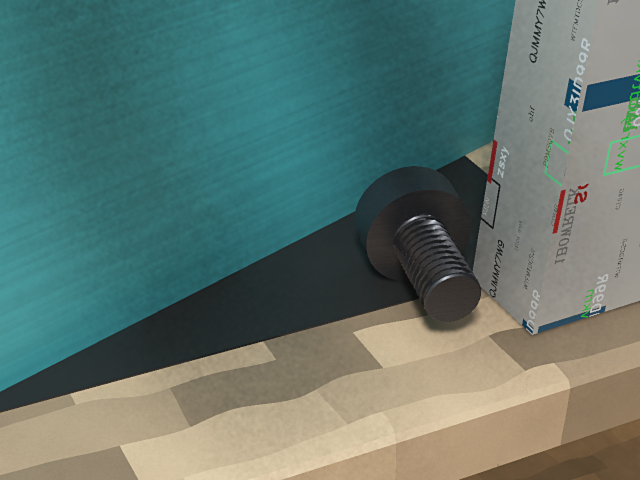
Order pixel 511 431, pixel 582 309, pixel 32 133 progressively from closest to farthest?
pixel 32 133
pixel 511 431
pixel 582 309

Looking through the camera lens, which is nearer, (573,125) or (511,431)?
(573,125)

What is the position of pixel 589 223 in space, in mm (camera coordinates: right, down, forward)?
(87, -5, 390)

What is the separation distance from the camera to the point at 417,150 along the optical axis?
1.574 ft

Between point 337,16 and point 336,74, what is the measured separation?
22 millimetres

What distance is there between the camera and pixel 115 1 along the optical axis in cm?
33.5

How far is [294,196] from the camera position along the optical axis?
434 mm

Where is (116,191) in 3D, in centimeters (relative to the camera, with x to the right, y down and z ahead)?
(-6.2, -1.5, 36.7)

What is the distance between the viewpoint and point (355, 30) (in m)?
0.418

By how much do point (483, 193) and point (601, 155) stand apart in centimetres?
11.0

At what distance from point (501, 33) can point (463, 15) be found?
0.103 ft

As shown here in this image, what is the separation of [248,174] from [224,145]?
0.019 m

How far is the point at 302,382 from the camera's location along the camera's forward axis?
380 mm

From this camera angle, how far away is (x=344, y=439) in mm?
360

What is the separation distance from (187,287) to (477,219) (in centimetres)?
12.2

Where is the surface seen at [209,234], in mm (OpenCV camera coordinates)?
(-37, -2, 408)

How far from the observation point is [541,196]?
384 mm

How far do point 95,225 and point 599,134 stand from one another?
0.156 metres

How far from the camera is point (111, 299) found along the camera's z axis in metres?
0.386

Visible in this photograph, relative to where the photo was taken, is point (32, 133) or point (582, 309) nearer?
point (32, 133)

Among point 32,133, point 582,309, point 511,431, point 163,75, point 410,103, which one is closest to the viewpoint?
point 32,133

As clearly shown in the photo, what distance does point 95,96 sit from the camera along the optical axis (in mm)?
344

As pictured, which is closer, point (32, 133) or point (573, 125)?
point (32, 133)
